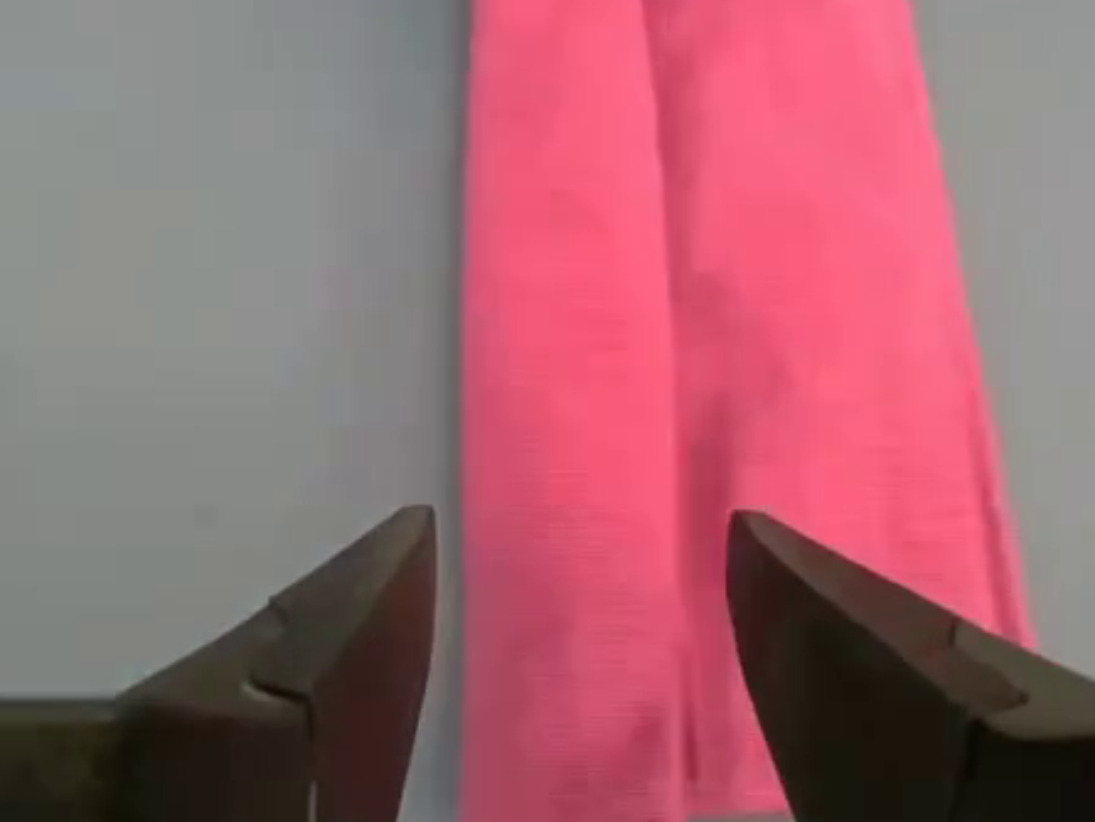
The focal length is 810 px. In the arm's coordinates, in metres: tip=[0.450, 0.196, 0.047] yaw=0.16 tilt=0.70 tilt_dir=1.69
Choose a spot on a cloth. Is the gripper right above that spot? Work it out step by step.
Cloth: at (719, 363)
Going straight down, the gripper lands at: (562, 573)
Offset right in the picture: about 0.035 m
Offset up in the picture: about 0.045 m
Picture right, in the arm's axes = (cos(yaw), sin(yaw)) = (cos(0.16), sin(0.16)) = (0.987, 0.159)
Picture up, in the arm's axes = (-sin(yaw), cos(yaw)) = (-0.159, 0.987)
Move = offset right * picture right + offset up * picture up = 0.035 * (0.987, 0.159) + 0.045 * (-0.159, 0.987) = (0.027, 0.050) m
Goal = tip + move = (0.450, 0.196) + (0.027, 0.050) = (0.477, 0.246) m
Distance to move = sqrt(0.027^2 + 0.050^2) = 0.057 m
Lined up (within 0.02 m)? 0.057 >= 0.02, so no
